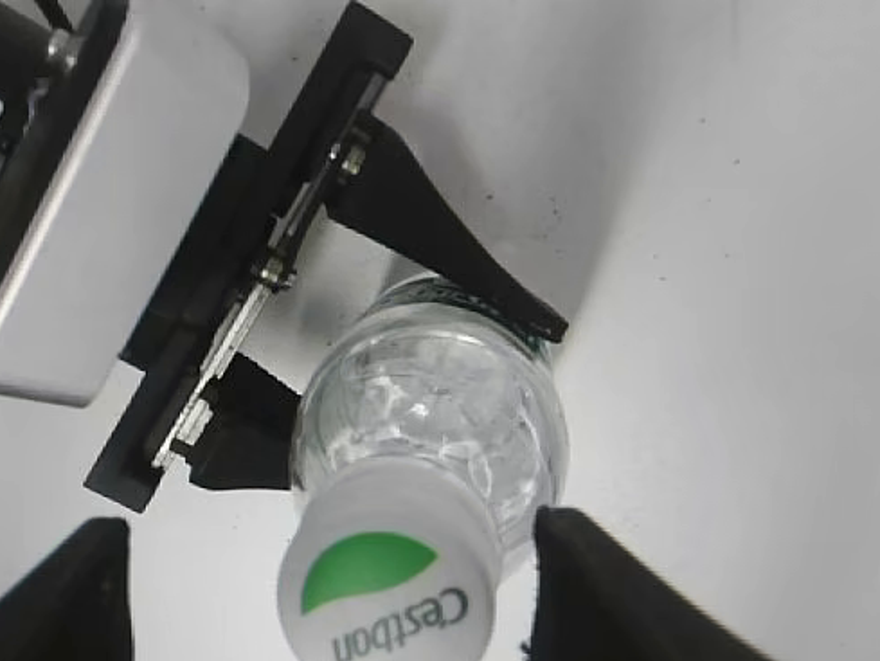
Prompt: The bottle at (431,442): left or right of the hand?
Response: Right.

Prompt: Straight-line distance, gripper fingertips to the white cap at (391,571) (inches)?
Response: 0.4 inches.

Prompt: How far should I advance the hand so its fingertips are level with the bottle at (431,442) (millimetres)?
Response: 40 millimetres.

